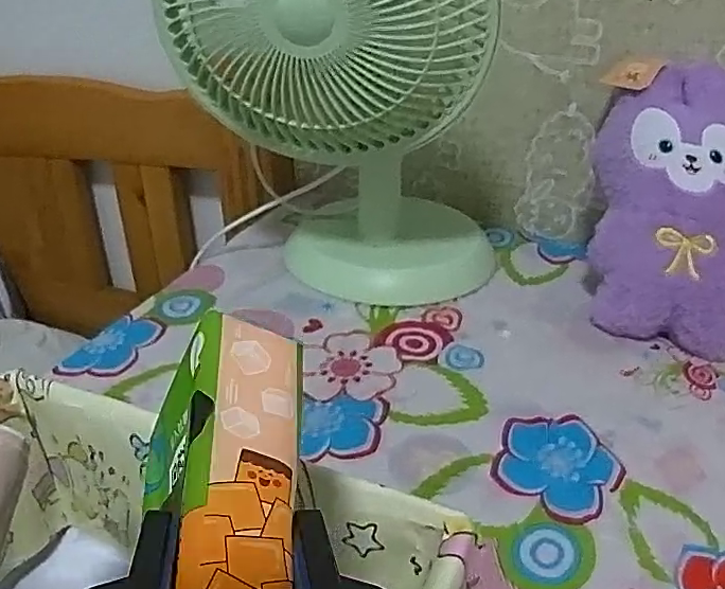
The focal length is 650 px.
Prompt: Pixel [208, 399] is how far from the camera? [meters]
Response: Depth: 0.119m.

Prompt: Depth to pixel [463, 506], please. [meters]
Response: It's roughly 0.311m from the lens.

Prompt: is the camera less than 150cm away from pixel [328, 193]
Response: Yes

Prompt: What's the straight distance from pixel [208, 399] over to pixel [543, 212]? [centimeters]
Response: Best guess: 51.6cm.

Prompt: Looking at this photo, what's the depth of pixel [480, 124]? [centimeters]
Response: Looks like 57.3cm.

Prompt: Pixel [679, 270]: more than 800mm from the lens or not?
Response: No

